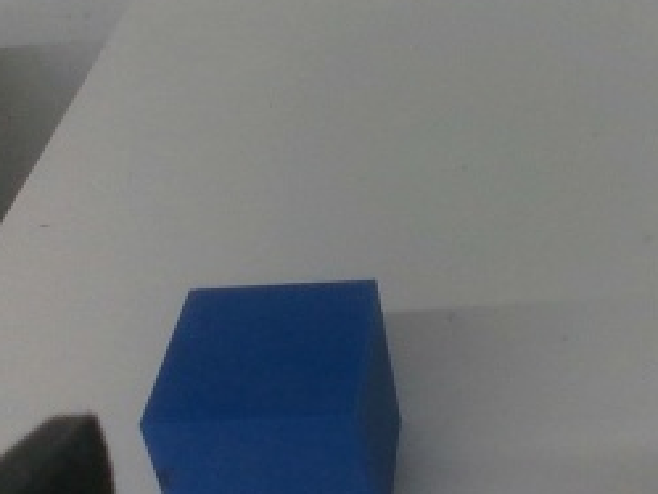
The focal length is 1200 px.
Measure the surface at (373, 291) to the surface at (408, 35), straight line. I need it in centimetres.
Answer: ~25.8cm
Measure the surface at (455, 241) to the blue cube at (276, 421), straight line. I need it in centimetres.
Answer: ~15.0cm
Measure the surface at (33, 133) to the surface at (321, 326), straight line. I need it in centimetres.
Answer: ~44.4cm
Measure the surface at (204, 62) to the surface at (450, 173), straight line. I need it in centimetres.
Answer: ~15.2cm
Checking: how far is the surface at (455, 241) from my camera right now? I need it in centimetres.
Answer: ~39.0cm
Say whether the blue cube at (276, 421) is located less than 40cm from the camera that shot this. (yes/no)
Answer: yes
